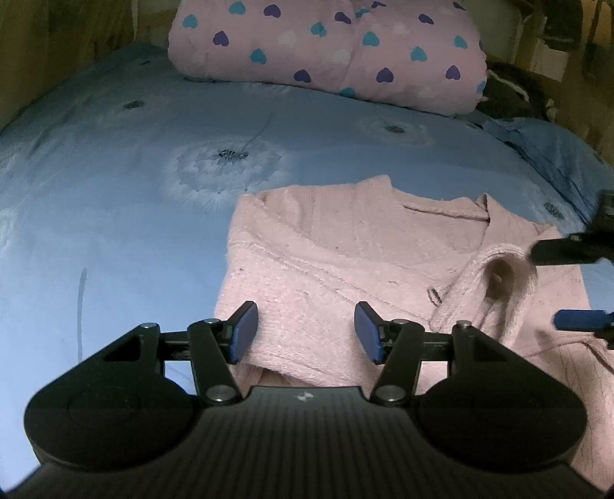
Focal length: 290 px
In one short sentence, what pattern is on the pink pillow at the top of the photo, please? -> The pillow has a pattern of blue and purple hearts.
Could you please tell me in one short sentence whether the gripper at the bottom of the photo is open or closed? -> The gripper is open.
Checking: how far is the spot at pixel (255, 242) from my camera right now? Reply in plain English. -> 21.6 centimetres from the camera.
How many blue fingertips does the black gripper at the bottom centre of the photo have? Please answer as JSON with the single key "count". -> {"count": 2}
